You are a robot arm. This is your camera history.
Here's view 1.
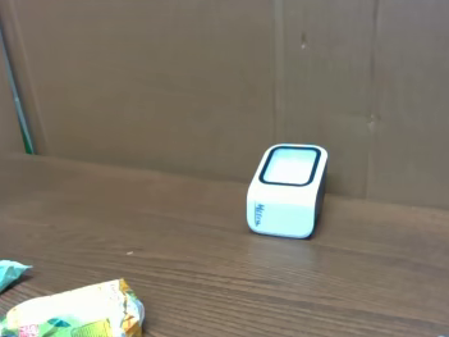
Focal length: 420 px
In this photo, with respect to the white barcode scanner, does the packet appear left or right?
left
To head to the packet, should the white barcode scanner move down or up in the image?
down
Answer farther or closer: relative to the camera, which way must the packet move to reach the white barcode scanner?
farther
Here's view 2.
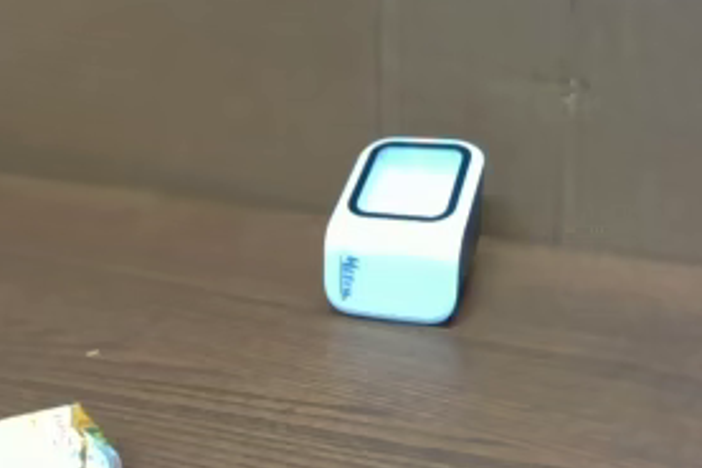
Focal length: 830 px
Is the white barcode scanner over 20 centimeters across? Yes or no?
no
